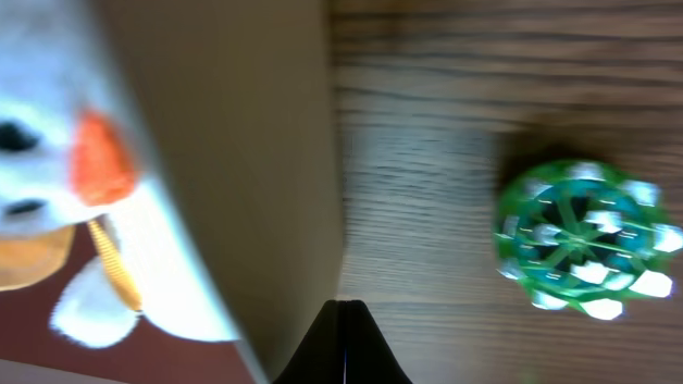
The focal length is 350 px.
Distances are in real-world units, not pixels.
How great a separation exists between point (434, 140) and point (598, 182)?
0.178ft

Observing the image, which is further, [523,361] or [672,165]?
[523,361]

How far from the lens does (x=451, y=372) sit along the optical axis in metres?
0.256

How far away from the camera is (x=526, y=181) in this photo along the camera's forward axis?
122mm

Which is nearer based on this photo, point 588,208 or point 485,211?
point 588,208

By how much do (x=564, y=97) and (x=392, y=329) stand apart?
172 mm

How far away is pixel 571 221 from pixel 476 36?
0.066m

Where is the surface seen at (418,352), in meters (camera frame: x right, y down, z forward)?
(0.053, 0.112, 0.246)

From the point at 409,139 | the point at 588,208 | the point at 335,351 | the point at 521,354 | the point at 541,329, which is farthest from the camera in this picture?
the point at 521,354

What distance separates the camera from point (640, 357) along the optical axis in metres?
0.202

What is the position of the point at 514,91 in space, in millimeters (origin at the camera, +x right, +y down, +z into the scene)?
(58, -33, 117)

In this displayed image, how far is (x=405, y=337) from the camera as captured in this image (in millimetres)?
235

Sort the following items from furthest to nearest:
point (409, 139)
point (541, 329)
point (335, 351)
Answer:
point (541, 329)
point (409, 139)
point (335, 351)

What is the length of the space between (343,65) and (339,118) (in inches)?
0.81

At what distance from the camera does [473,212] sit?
0.155 m

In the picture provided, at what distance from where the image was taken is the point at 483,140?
0.131 m

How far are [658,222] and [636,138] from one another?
0.031 meters

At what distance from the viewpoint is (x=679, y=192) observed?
0.130m

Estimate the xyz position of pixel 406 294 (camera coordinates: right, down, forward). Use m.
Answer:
(0.037, 0.059, 0.203)

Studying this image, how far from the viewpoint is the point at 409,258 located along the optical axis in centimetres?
18.2

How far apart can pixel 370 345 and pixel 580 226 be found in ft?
0.285

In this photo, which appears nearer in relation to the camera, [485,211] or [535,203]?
[535,203]

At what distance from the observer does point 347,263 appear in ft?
0.637
